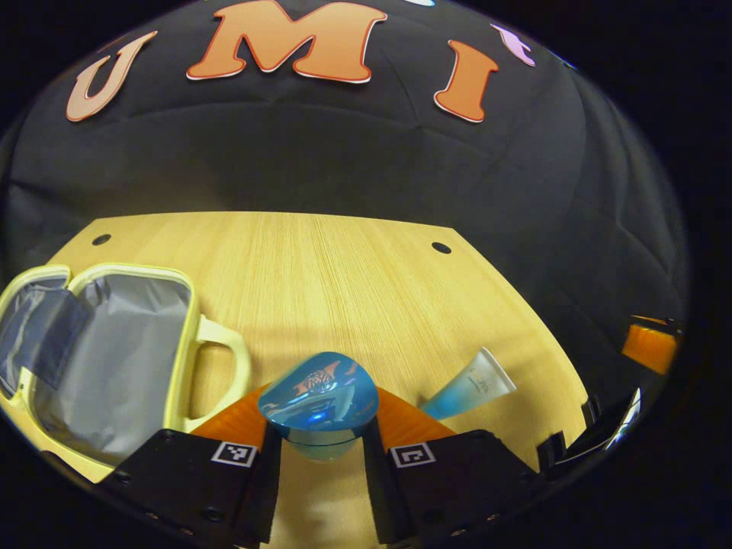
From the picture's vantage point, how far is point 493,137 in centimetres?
54.5

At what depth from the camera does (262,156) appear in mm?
441

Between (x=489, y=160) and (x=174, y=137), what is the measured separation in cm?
82.5

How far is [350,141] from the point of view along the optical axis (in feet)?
1.55

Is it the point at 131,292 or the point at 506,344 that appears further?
the point at 506,344

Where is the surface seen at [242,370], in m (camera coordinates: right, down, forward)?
(-0.113, 0.104, 0.191)

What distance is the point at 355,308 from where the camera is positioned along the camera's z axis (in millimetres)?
387

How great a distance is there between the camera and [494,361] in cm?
17.4

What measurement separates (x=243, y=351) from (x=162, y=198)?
53.1cm

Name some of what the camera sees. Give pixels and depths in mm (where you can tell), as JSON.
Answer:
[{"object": "wooden table", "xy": [331, 274], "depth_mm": 439}, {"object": "pale blue tube", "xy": [469, 387], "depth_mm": 188}, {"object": "small yellow-rimmed suitcase", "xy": [103, 357]}, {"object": "rounded lid", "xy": [316, 384], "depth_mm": 94}]

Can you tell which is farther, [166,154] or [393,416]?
[166,154]

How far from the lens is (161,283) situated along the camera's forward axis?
23.9 cm

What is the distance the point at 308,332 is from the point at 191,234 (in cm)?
37.5

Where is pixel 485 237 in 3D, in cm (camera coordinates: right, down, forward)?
(43.8, -15.0, 80.5)

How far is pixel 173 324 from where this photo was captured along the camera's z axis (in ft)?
0.80

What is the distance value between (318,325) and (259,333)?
8.5 cm

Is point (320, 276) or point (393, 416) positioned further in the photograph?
point (320, 276)

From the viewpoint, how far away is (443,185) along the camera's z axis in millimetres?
628
